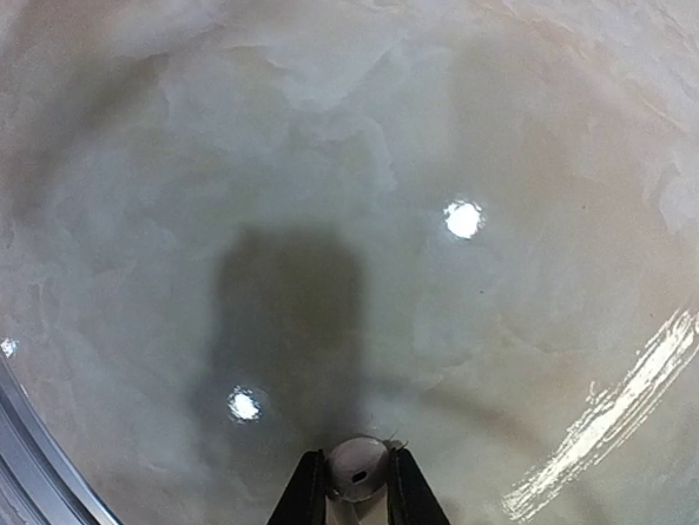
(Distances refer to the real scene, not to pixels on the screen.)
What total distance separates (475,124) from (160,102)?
0.290ft

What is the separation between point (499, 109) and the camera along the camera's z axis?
0.312 ft

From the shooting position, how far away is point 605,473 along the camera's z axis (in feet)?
0.299

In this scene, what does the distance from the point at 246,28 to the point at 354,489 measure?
0.129m

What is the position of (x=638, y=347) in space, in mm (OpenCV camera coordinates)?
(81, 24, 91)

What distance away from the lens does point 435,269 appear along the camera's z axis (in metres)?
0.096

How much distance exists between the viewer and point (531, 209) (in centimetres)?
9.4

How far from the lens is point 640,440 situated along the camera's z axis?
9.0 cm

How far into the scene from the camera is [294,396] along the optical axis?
3.87 inches

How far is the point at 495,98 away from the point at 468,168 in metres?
0.021

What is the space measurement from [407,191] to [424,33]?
0.150ft

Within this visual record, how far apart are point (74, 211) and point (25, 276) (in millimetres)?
32

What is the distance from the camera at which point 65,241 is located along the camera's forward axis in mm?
104

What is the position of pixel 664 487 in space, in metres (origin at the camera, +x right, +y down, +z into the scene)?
(0.103, 0.074, 0.089)

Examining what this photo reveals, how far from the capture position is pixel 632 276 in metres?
0.092

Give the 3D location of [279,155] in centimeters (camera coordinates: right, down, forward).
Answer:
(-1.8, -2.7, 9.9)

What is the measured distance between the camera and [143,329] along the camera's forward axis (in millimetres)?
102

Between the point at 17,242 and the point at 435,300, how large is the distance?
13.7 cm
